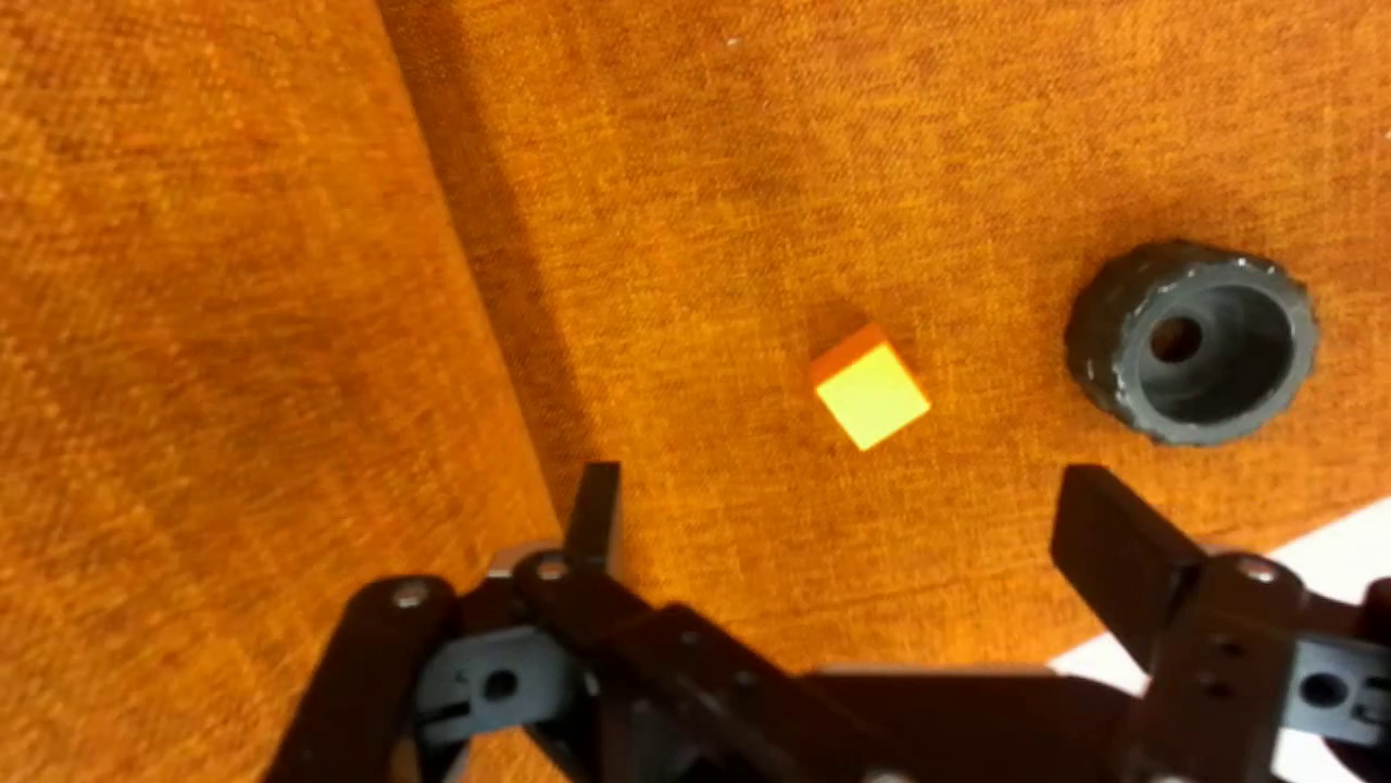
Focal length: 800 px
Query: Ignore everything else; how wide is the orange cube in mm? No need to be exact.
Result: 26
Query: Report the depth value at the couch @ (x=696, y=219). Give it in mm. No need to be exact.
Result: 248
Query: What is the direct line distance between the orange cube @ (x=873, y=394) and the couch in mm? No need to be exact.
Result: 77
